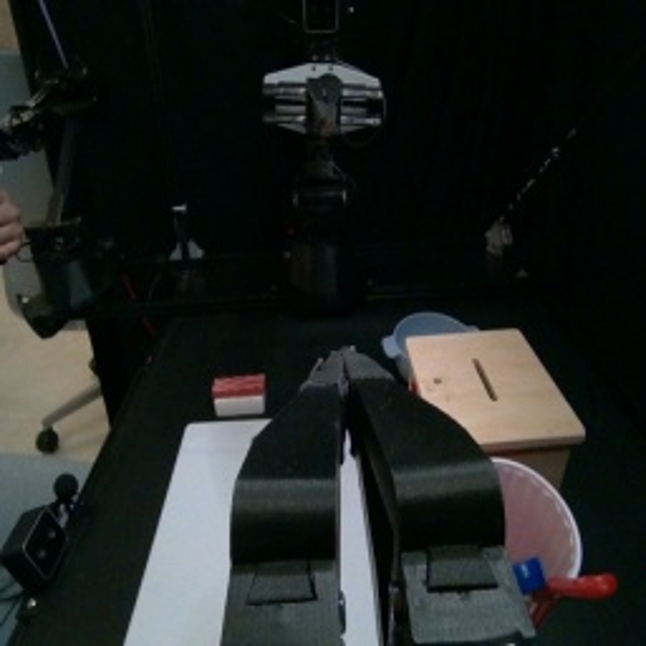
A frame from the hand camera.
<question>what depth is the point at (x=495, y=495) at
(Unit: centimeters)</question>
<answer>7.1</answer>
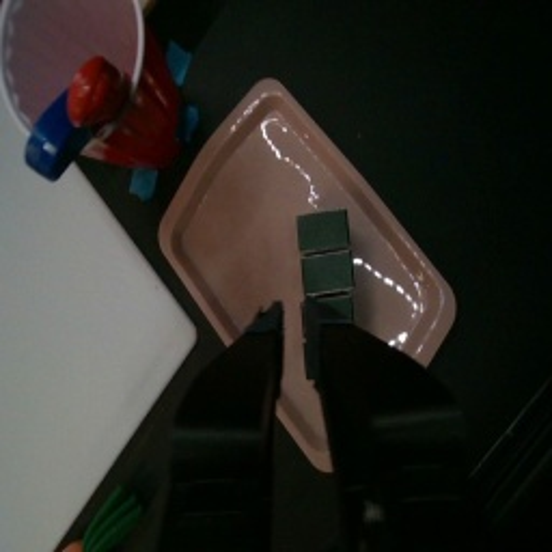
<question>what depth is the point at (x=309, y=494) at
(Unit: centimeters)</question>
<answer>27.6</answer>
